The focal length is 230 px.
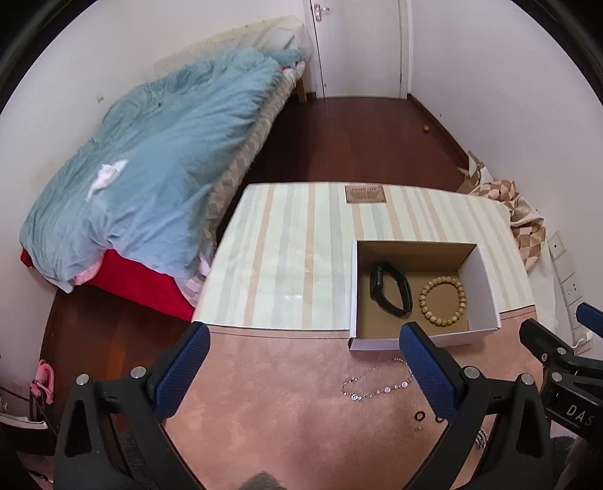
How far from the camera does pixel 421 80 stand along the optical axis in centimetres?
139.4

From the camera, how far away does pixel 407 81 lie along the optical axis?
1640 mm

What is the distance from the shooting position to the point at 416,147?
1253mm

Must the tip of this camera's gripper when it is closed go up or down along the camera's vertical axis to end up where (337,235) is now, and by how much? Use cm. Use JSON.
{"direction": "up", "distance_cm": 6.8}

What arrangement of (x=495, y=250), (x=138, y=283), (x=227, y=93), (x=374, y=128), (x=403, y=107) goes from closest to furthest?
(x=495, y=250) < (x=138, y=283) < (x=227, y=93) < (x=374, y=128) < (x=403, y=107)

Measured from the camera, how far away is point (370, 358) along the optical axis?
0.258 meters

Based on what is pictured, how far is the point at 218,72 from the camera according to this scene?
44.85 inches

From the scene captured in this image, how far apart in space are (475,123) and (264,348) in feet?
4.803

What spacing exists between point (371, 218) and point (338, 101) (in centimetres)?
203.5

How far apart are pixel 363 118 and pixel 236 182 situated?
148.2 cm

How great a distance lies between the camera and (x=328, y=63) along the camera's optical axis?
1609 millimetres

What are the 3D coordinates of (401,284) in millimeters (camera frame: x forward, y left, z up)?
(297, -135, -39)

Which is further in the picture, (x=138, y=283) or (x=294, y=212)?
(x=138, y=283)

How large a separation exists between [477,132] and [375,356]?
1.354 m

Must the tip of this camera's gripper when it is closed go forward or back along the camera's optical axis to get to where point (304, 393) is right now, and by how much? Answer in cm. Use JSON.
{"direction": "forward", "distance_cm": 11.4}

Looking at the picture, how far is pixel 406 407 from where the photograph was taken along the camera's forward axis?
214mm

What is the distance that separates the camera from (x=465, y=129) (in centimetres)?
100.6

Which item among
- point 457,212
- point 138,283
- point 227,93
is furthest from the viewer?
point 227,93

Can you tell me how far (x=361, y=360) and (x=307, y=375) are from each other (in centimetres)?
6.9

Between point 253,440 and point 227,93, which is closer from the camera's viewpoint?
point 253,440

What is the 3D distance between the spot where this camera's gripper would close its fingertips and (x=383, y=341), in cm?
12.7

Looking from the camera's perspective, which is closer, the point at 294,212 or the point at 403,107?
the point at 294,212

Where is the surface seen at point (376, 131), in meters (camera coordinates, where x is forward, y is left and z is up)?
(1.410, -0.516, 0.879)

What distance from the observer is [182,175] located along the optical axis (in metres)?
0.355

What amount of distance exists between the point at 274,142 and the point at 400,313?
4.911 feet

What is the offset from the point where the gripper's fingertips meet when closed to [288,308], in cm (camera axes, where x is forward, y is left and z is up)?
(18.1, 2.0, -3.8)

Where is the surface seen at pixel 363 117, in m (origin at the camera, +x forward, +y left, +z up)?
(1.558, -0.478, 1.094)
